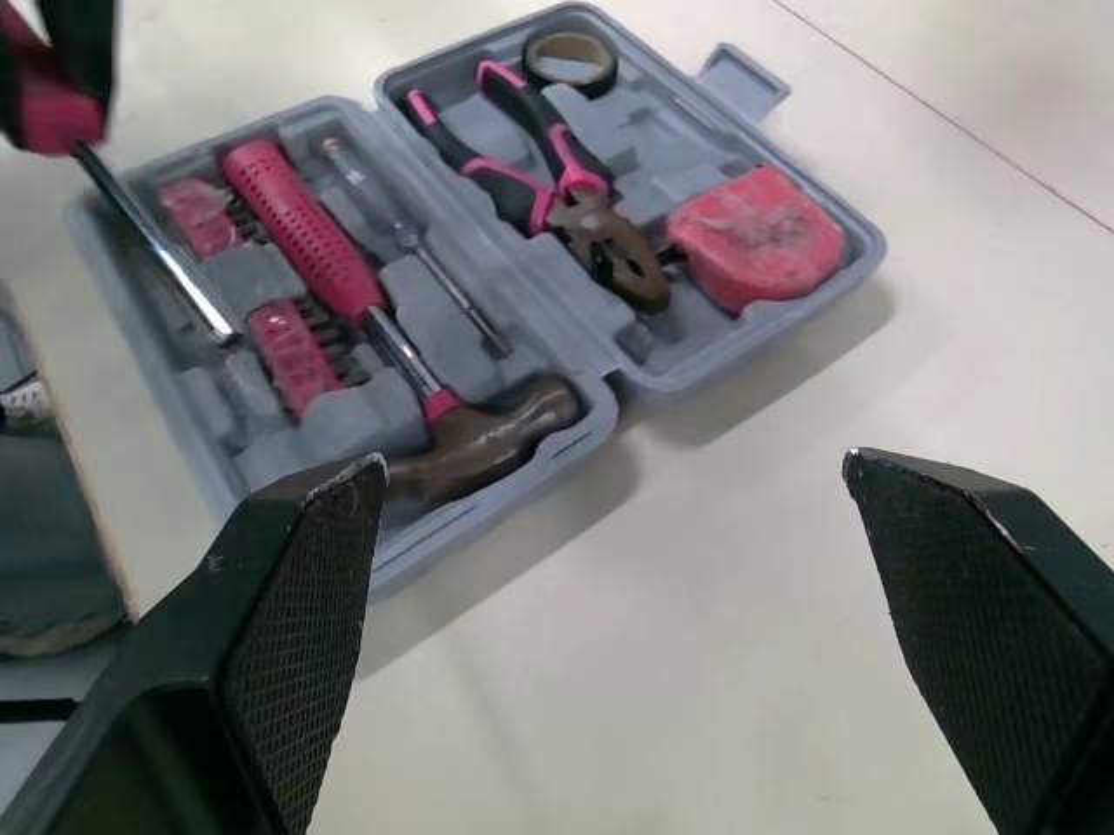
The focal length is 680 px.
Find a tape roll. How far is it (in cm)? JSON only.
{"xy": [578, 60], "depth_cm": 32.1}
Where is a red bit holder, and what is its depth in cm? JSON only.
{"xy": [756, 239], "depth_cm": 24.8}
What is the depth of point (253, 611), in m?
0.061
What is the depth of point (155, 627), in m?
0.059
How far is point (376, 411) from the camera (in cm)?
21.7
